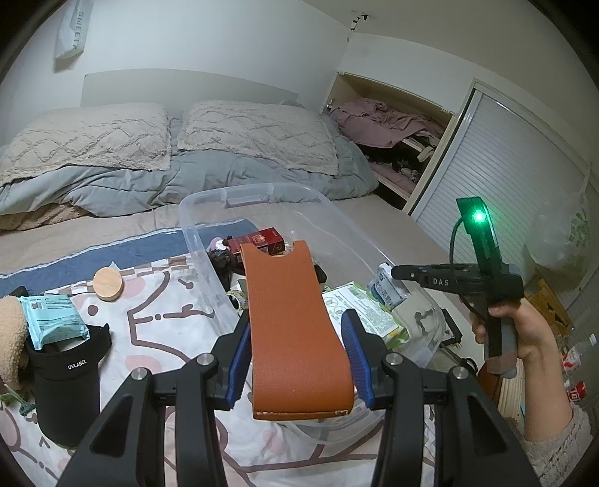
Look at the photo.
Input: So which is further, the spot at (155, 348) or the spot at (213, 341)?
A. the spot at (155, 348) B. the spot at (213, 341)
Output: B
Input: How far is the spot at (173, 95) from me, looking through this camera?
A. 152 centimetres B. 73 centimetres
Output: B
Input: Which has the lower depth value, the spot at (135, 123) or the spot at (313, 181)?
A. the spot at (135, 123) B. the spot at (313, 181)
Output: A
Input: The spot at (333, 224) or the spot at (241, 220): which one is farther away from the camera?
A. the spot at (241, 220) B. the spot at (333, 224)
Output: A
Input: Length of the straight line joining the spot at (173, 95) and the spot at (333, 224)?
A. 188 centimetres B. 96 centimetres
Output: B
